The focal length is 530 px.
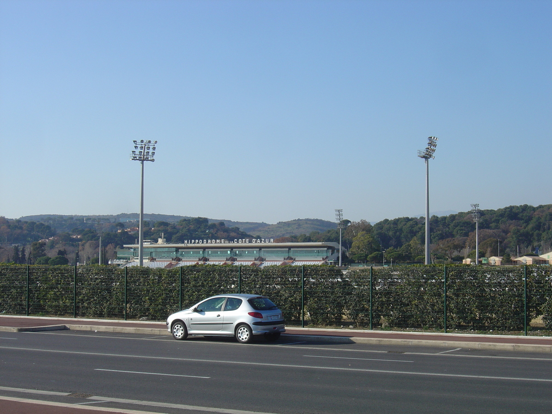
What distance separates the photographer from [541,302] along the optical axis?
57.1ft

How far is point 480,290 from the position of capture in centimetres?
1797

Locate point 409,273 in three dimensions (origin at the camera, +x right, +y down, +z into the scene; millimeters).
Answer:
(4735, 2339, 18875)

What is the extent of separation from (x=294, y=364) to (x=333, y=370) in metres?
1.30

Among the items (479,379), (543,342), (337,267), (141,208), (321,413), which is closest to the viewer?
(321,413)

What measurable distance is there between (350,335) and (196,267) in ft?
24.4

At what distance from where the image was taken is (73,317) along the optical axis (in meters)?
24.4

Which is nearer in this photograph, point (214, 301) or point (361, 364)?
point (361, 364)

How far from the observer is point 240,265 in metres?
21.8

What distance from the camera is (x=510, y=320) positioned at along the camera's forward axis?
57.9 ft

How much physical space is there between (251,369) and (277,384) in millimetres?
1806

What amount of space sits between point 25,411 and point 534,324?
15.9m

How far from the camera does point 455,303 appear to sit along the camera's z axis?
59.8 feet

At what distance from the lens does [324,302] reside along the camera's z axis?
19.9 metres

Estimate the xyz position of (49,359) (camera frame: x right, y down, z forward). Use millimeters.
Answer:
(-5491, 3704, 12938)

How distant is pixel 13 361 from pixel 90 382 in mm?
3613

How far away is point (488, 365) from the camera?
12555mm

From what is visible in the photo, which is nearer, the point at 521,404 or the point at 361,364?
the point at 521,404

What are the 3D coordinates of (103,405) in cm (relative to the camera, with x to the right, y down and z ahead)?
(-271, 310, 834)

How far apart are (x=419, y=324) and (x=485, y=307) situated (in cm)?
228

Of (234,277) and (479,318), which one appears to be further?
(234,277)

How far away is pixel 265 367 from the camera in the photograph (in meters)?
12.1

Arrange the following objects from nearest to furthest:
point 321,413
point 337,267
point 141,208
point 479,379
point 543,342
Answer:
point 321,413
point 479,379
point 543,342
point 337,267
point 141,208
